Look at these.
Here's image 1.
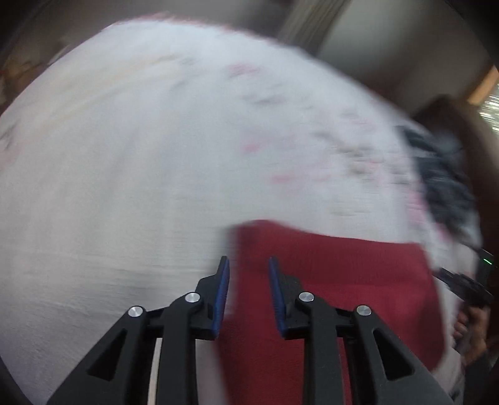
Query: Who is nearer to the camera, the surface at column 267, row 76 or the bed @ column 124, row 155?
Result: The bed @ column 124, row 155
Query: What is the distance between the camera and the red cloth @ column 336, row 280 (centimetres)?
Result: 19.2 centimeters
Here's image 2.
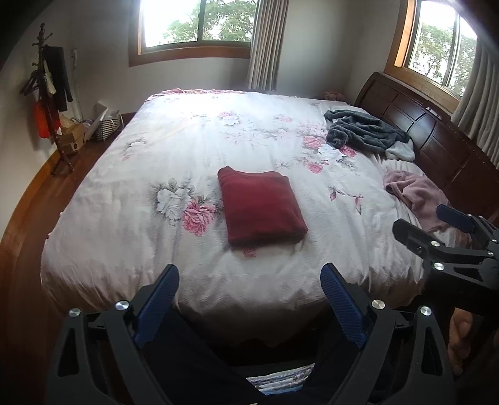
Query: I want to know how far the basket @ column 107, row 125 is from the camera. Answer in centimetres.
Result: 165.2 centimeters
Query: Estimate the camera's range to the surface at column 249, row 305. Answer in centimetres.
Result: 43.6 centimeters
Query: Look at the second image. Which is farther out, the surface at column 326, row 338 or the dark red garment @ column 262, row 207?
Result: The dark red garment @ column 262, row 207
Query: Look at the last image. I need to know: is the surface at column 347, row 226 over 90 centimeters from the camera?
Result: Nope
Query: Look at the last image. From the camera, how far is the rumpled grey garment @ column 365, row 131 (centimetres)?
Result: 98.9 centimeters
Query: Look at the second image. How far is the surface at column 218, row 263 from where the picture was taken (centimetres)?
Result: 48.7 centimeters
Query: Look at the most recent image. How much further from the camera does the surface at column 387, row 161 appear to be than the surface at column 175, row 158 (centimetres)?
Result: 15.6 centimeters
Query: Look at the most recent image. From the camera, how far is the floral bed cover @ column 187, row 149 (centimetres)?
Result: 82.5 centimeters
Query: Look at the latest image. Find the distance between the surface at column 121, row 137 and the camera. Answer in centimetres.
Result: 88.3 centimeters
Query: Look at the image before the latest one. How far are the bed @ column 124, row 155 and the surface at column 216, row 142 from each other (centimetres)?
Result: 11.3 centimeters
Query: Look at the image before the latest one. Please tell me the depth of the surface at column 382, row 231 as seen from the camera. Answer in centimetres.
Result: 27.6 centimeters
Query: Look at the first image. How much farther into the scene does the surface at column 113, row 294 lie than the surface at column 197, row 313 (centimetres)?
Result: 3.8 centimeters
